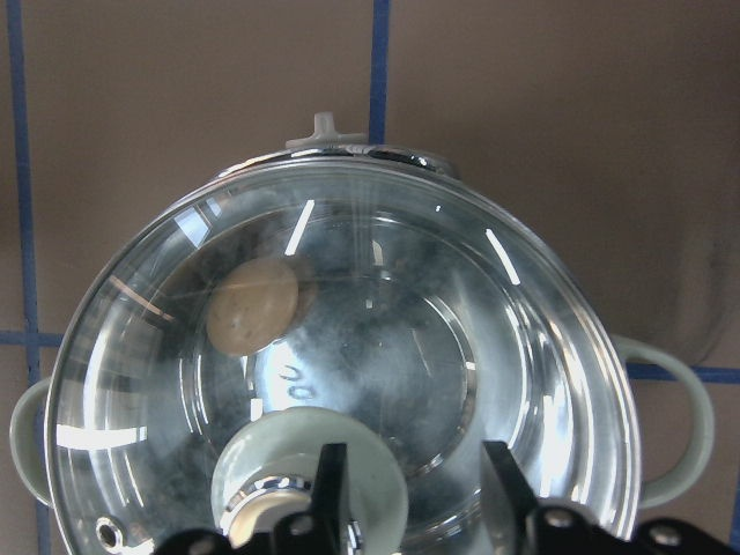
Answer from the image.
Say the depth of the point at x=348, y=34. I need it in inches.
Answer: The point at x=348, y=34 sits about 12.8 in away.
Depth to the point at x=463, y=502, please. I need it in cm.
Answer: The point at x=463, y=502 sits about 29.0 cm away.
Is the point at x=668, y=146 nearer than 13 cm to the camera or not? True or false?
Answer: false
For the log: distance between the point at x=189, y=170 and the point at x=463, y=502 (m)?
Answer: Around 0.262 m.
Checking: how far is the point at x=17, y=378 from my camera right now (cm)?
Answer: The depth is 38.0 cm.
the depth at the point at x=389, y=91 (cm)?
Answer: Around 32.8 cm.
